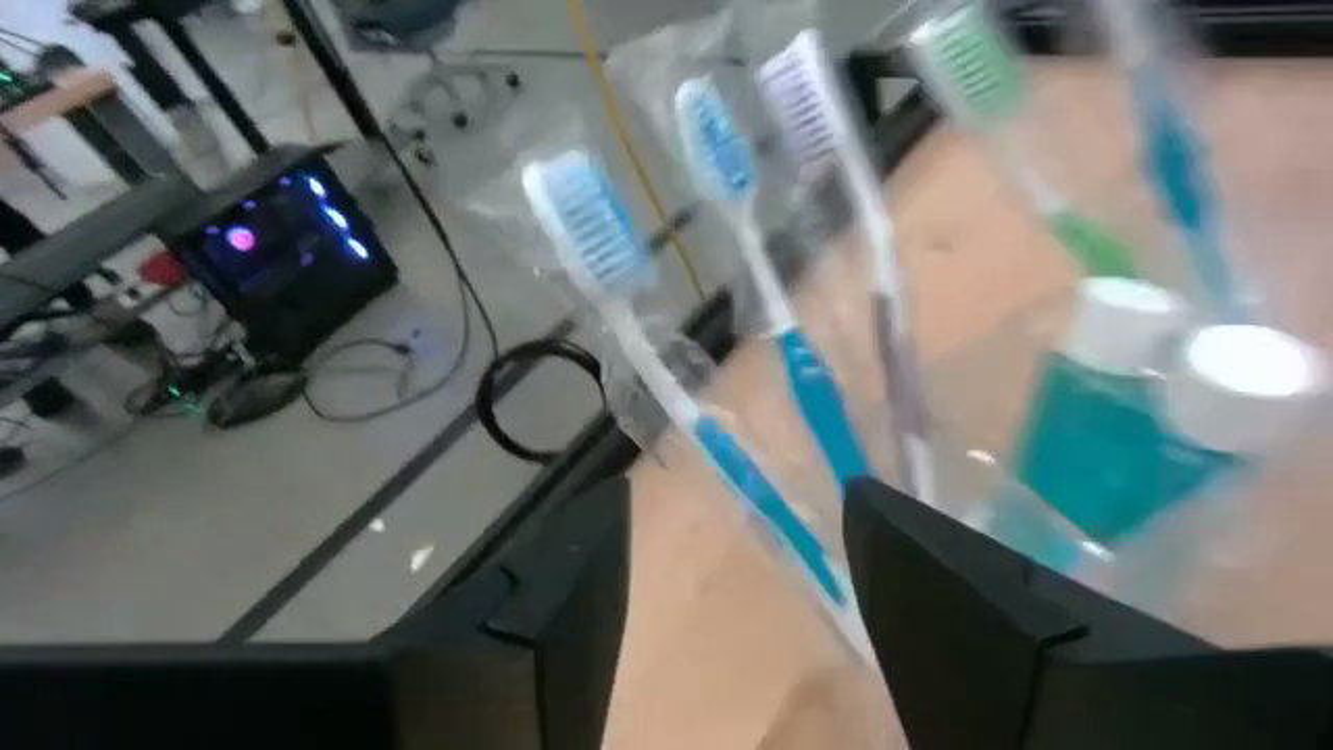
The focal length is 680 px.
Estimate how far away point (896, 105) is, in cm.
42.4
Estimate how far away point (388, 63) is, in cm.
341.0
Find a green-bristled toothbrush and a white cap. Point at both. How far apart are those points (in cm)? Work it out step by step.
Green-bristled toothbrush: pixel (965, 61), depth: about 16.4 cm
White cap: pixel (1127, 313), depth: about 16.5 cm
Gap in the image plane: about 7.4 cm
Depth gap = 16.5 - 16.4 = 0.1 cm
Straight-line distance = sqrt(gap in the image plane^2 + depth gap^2) = sqrt(7.4^2 + 0.1^2) = 7.4 cm
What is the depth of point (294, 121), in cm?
295.4
